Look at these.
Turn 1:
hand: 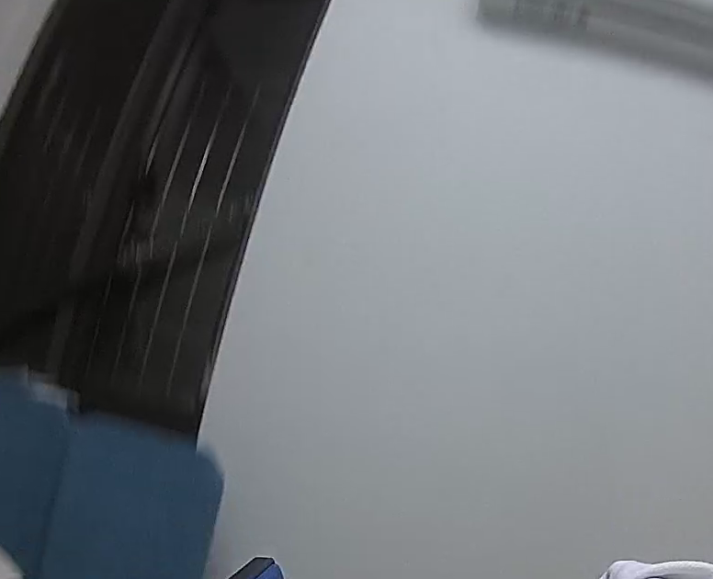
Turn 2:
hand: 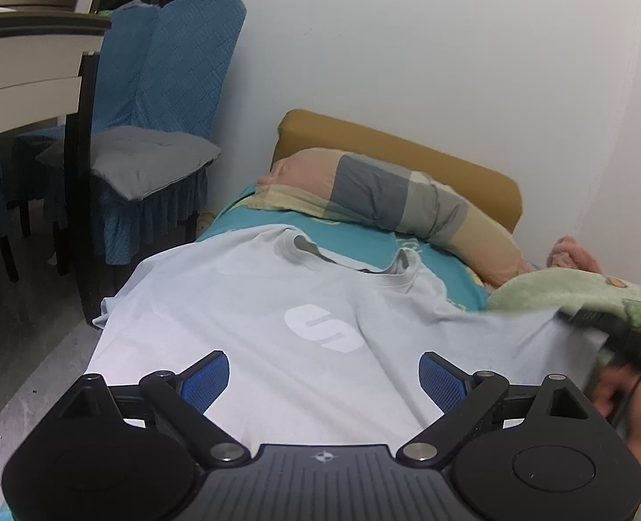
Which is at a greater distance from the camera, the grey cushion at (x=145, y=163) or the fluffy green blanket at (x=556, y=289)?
grey cushion
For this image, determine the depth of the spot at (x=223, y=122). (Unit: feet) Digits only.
3.6
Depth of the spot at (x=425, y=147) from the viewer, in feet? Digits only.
3.2
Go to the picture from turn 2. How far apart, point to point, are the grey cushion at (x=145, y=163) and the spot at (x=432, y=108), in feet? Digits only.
2.9
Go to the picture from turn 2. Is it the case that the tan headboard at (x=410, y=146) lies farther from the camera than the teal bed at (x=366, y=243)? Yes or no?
yes
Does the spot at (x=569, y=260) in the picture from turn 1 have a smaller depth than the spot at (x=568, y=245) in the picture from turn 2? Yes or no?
no
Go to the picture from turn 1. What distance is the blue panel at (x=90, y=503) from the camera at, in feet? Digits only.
3.7
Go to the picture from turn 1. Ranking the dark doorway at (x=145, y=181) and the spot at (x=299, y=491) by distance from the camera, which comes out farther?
dark doorway at (x=145, y=181)
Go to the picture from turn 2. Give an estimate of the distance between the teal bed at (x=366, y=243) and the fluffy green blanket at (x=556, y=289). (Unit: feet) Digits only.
1.2
